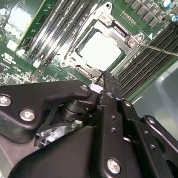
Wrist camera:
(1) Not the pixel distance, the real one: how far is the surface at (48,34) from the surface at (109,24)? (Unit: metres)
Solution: approximately 0.077m
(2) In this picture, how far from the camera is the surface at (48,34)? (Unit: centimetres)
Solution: approximately 21.5cm
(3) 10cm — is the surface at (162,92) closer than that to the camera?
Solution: no
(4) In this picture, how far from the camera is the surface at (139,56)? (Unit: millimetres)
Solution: approximately 228mm
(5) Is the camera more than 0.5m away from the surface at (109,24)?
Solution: no
